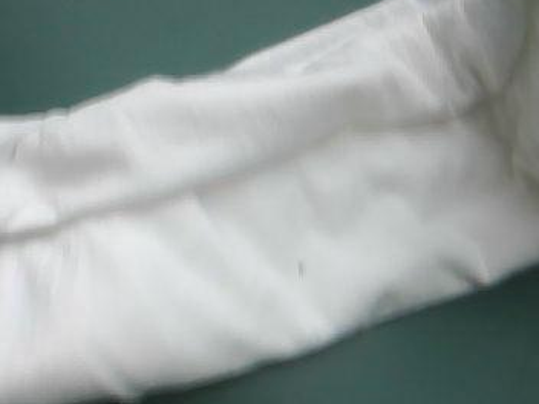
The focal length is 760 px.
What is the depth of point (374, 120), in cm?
31.6
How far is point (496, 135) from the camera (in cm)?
31.7
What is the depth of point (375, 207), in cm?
31.5
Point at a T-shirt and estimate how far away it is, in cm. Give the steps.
Position in the image: (258, 268)
Opposite edges: (310, 31), (402, 313)
Size in the image = √((402 - 310)² + (313 - 31)²) = 297 px
Real size ≈ 12.8 cm
Distance from the camera = focal length × real size / size in the image = 760 × 12.8 / 297 = 32.8 cm
